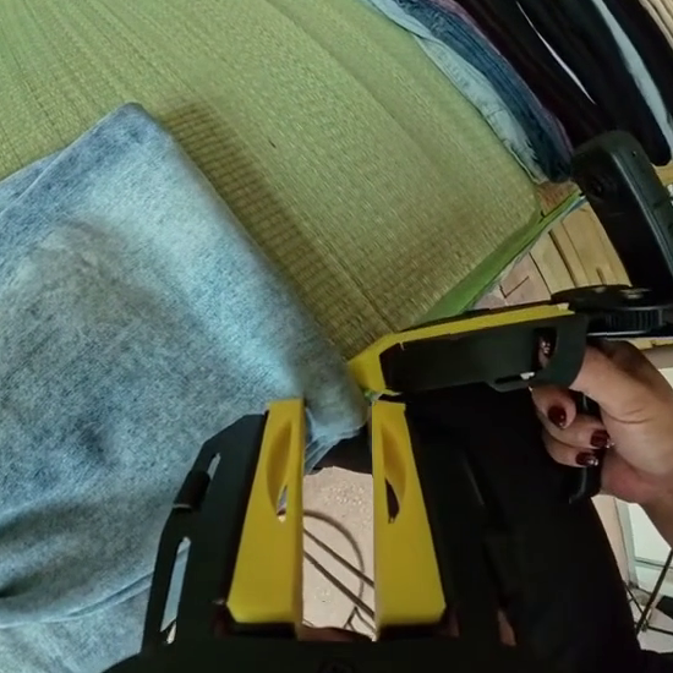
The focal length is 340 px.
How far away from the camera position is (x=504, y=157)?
0.717 m

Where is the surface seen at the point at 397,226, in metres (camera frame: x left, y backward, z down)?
(-0.083, -0.474, -0.154)

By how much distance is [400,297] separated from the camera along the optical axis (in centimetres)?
44.7

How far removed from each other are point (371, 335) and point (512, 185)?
1.880 feet

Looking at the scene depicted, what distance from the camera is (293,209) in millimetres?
408

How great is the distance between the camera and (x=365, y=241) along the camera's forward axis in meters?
0.443

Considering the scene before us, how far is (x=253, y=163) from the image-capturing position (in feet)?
1.304

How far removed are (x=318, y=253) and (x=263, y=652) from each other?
39.8 cm

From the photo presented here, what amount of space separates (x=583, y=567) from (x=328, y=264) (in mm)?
507

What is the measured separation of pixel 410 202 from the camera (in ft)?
1.640

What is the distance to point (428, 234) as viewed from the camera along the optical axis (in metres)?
0.499

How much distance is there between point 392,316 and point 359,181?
196mm

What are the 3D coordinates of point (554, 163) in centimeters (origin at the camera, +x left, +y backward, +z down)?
(-51.0, -69.8, -44.5)

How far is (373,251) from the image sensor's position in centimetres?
44.5

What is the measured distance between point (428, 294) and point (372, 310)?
101mm

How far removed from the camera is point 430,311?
462 millimetres

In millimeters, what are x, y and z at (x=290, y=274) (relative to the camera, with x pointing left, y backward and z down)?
(50, -385, -70)

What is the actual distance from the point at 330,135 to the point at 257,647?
0.545 metres
